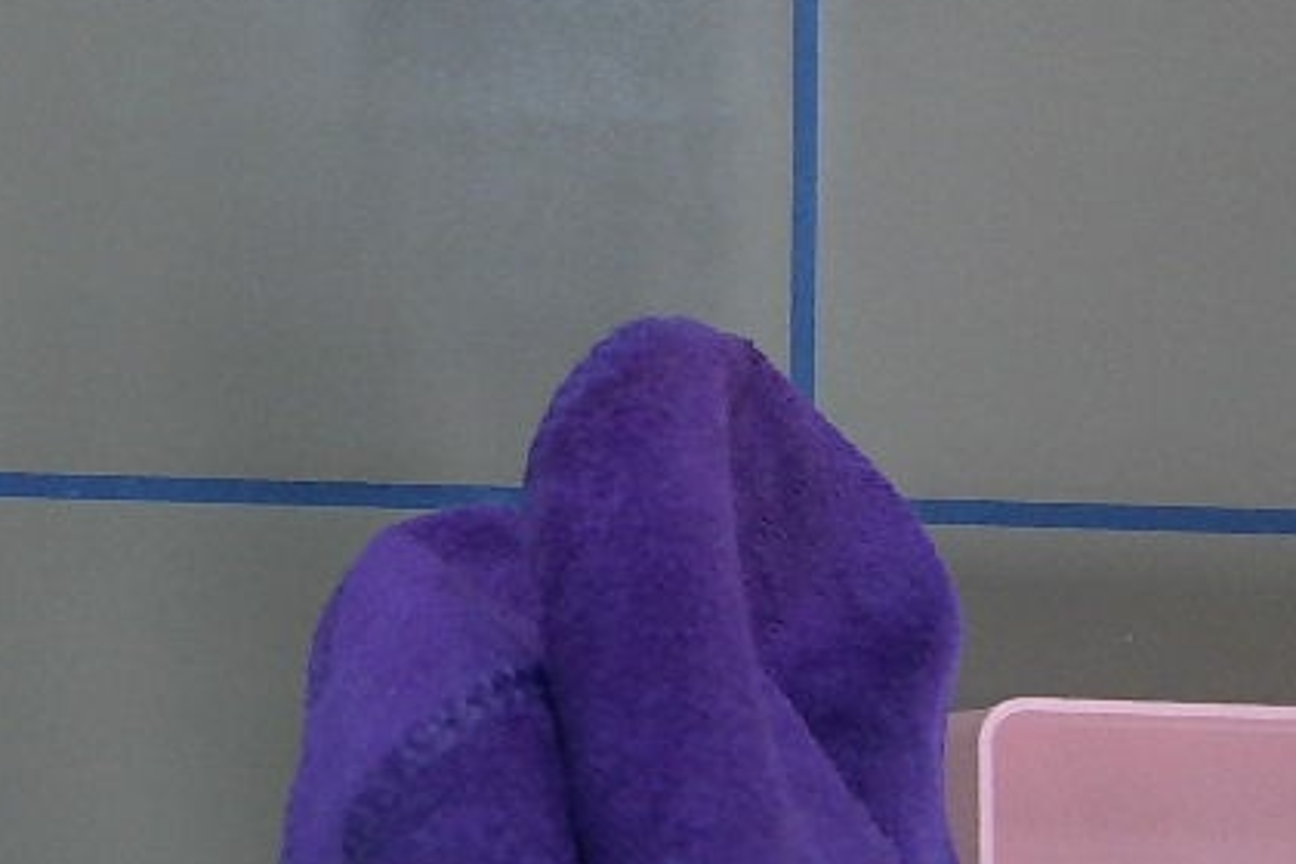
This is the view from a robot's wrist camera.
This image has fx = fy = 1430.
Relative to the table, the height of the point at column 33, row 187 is 0.0 centimeters.
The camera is 56.7 centimeters above the table.
